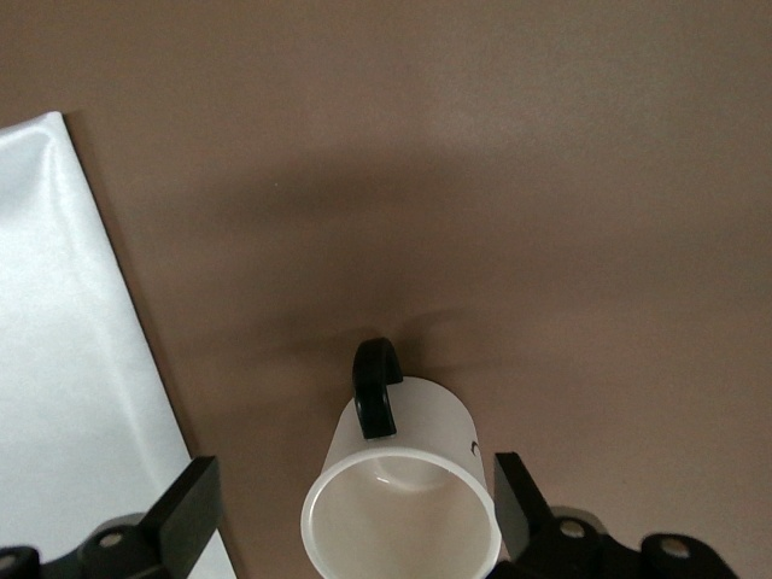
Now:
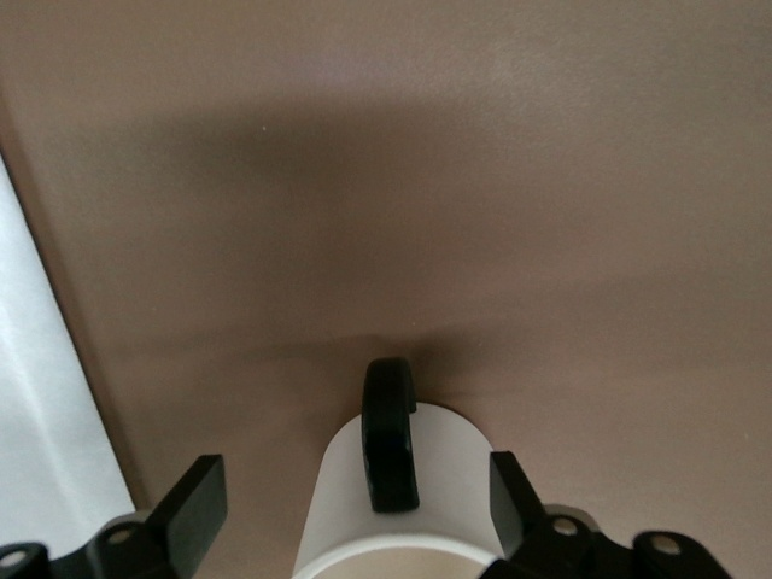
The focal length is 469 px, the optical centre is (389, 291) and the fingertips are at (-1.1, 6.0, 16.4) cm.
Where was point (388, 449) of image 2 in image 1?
[371, 392]
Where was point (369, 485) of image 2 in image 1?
[361, 425]
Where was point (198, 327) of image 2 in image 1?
[238, 332]
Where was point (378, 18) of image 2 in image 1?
[347, 104]
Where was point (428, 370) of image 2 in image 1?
[412, 350]
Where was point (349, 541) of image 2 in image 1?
[345, 457]
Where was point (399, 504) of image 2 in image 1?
[383, 431]
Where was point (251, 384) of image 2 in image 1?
[279, 372]
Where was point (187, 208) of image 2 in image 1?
[226, 245]
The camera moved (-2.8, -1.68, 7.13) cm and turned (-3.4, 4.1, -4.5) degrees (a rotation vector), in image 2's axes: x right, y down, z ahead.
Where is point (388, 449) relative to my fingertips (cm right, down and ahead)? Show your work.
Same point in image 1: (371, 392)
Lens distortion: small
Without the rotation = (371, 392) rotated by (3.4, -4.1, 4.5) degrees = (331, 361)
Shift in y = 361 - 449 = -88 px
Pixels from centre = 361 - 291 = 70 px
Depth = (focal length * move down - pixels from centre * move ahead) / shift = (469 * (-1.68) - 70 * 7.13) / (-88) = (-787.92 - 499.1) / (-88) = -1287.02 / (-88) = 14.6 cm
Right of the camera = (x - centre x) * depth / focal length = (388 - 389) * 14.6 / 469 = 0.0 cm
Down from the camera = (y - centre y) * depth / focal length = (449 - 291) * 14.6 / 469 = 4.9 cm
From the fingertips = (right, down, depth) - fingertips = (0.0, 4.9, 14.6) - (-1.1, 6.0, 16.4) = (1.1, -1.1, -1.8) cm
Between the fingers? maybe
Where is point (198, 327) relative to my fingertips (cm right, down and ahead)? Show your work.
Same point in image 1: (238, 332)
Lens distortion: small
Without the rotation = (238, 332) rotated by (3.4, -4.1, 4.5) degrees = (199, 291)
Shift in y = 291 - 327 = -36 px
Pixels from centre = 291 - 291 = 0 px
Depth = (focal length * move down - pixels from centre * move ahead) / shift = (469 * (-1.68) - 0 * 7.13) / (-36) = (-787.92 - 0) / (-36) = -787.92 / (-36) = 21.9 cm
Right of the camera = (x - centre x) * depth / focal length = (198 - 389) * 21.9 / 469 = -8.9 cm
Down from the camera = (y - centre y) * depth / focal length = (327 - 291) * 21.9 / 469 = 1.7 cm
From the fingertips = (right, down, depth) - fingertips = (-8.9, 1.7, 21.9) - (-1.1, 6.0, 16.4) = (-7.8, -4.3, 5.5) cm
Between the fingers? no
